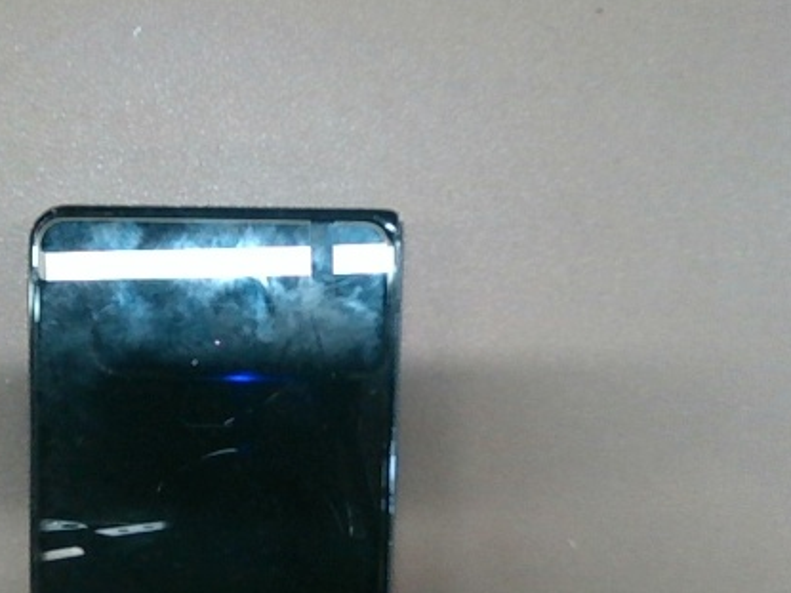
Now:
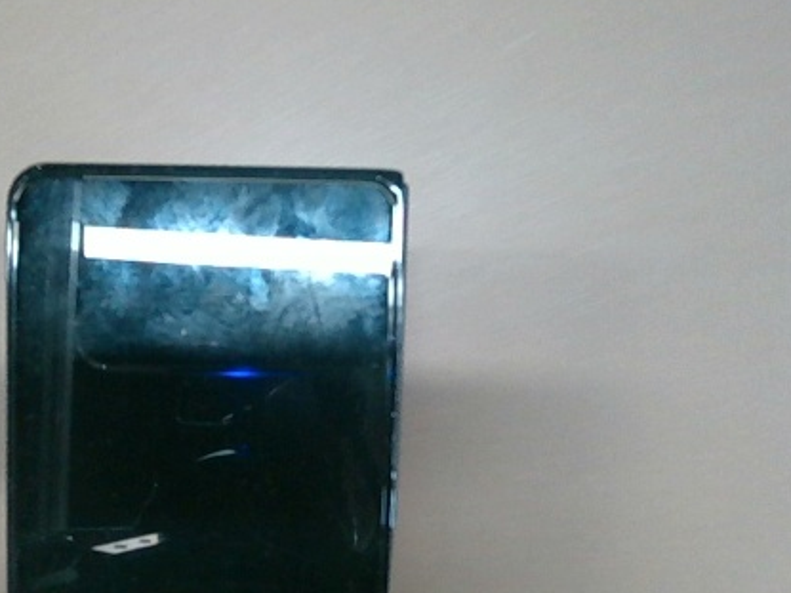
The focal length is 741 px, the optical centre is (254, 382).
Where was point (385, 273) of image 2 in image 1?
moved
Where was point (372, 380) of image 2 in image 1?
moved
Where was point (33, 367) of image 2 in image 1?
moved
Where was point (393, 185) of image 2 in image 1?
moved
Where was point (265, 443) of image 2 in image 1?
moved
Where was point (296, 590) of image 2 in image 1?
moved
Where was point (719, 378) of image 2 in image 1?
out of view
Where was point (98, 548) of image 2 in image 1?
moved
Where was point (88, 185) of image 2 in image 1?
moved
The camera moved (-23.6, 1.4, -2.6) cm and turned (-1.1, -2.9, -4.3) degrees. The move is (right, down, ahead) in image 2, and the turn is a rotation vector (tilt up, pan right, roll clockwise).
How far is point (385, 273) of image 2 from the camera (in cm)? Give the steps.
In image 1: it moved, so can't triangulate
Depth ≈ 12.8 cm
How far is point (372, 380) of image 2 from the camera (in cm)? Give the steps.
In image 1: it moved, so can't triangulate
Depth ≈ 13.1 cm
